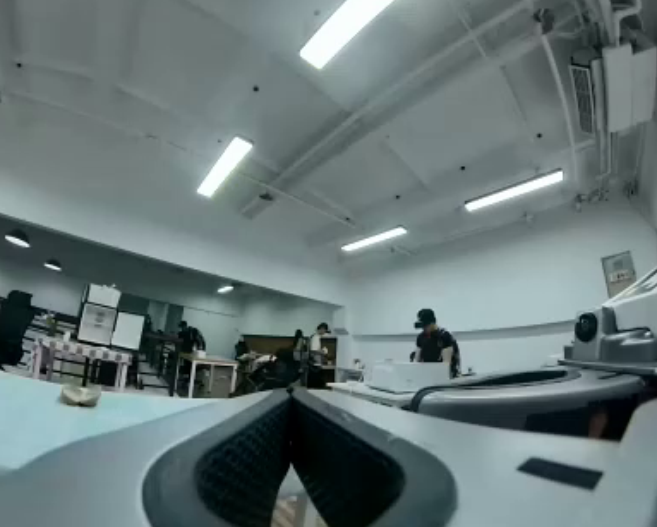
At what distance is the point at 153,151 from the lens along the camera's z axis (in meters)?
3.21

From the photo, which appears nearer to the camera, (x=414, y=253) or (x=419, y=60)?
(x=419, y=60)

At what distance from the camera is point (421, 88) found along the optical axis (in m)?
2.30

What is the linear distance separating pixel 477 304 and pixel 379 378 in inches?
115.49

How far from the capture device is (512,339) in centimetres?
369.8

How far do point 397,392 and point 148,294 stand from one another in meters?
5.59

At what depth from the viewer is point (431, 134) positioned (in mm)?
2836

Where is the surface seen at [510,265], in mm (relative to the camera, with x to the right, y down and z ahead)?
(2988, 27, 3937)

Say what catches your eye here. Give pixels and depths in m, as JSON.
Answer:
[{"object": "case", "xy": [83, 397], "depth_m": 0.626}]

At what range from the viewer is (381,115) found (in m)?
2.63

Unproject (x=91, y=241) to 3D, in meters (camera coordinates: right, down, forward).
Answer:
(-3.346, -0.330, 2.768)

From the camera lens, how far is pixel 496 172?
3.21 metres

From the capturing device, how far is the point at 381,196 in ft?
13.24

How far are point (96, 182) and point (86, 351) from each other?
261.4 cm

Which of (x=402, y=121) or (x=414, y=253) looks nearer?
(x=402, y=121)

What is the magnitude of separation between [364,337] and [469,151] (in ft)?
13.42

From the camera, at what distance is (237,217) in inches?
177.85

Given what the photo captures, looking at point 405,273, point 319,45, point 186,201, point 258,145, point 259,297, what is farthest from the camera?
point 259,297
